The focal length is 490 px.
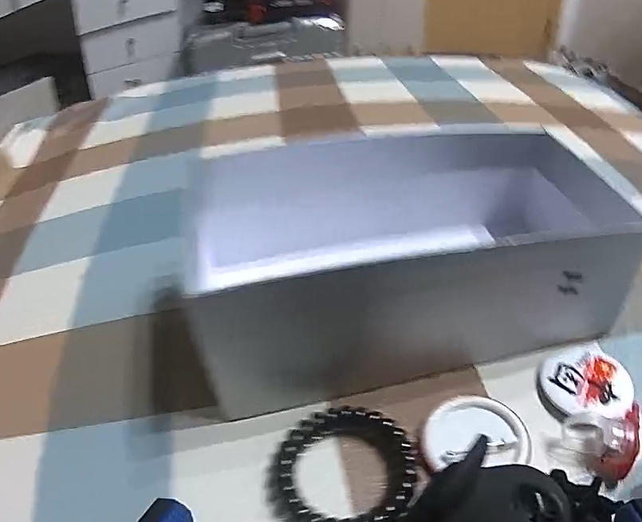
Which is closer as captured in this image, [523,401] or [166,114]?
[523,401]

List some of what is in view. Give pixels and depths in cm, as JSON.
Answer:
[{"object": "open grey box", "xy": [418, 300], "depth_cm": 16.4}]

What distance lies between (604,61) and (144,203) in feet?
7.70

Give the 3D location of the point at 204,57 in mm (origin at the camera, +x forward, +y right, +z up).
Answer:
(1338, -355, 608)

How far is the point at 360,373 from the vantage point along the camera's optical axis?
181mm

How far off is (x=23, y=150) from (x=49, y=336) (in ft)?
1.00

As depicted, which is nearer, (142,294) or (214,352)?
(214,352)

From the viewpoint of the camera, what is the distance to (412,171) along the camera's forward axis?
0.24m

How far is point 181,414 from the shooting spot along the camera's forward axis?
0.19 meters

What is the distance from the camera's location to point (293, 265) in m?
0.25

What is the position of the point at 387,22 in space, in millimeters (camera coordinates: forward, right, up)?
(1556, 191, 836)

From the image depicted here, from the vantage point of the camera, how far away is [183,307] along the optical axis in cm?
23.7

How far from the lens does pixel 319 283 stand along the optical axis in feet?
0.49

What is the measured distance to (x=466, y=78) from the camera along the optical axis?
51.2 cm

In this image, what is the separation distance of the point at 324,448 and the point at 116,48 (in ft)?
5.49

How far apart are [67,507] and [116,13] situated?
5.389 ft

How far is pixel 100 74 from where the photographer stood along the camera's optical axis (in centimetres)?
149.5

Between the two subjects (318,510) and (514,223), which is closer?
(318,510)
